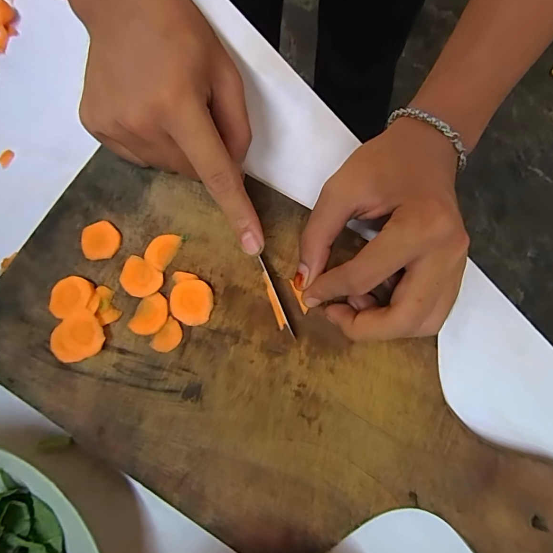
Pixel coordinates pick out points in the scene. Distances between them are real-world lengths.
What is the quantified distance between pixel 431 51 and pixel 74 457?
1.466 metres

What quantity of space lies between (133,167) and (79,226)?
0.176ft

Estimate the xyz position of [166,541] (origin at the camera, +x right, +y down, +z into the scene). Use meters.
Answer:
(-0.065, 0.156, 0.223)

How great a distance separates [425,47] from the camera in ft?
4.064

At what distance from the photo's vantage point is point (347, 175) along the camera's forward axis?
22.0 centimetres

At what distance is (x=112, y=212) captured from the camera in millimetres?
255

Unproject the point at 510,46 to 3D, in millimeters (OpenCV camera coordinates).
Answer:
(132, -129, 211)

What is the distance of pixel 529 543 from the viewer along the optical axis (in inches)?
8.08

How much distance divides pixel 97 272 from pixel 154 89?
12.1cm

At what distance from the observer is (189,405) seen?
0.226 m

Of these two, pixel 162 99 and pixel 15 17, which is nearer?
pixel 162 99

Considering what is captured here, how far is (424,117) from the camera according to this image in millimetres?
222

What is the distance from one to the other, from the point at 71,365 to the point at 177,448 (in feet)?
0.272

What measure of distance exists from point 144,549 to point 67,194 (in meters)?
0.230

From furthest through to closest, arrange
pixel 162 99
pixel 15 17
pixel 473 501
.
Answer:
pixel 15 17, pixel 473 501, pixel 162 99

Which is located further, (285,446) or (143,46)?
(285,446)

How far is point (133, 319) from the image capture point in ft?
0.774

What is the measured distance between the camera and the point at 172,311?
23.5 centimetres

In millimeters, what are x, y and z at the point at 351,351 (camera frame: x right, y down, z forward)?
(46, 46, 230)

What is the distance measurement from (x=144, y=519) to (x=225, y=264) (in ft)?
0.527

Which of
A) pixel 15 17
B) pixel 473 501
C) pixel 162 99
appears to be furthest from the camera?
pixel 15 17

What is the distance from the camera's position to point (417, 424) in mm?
221
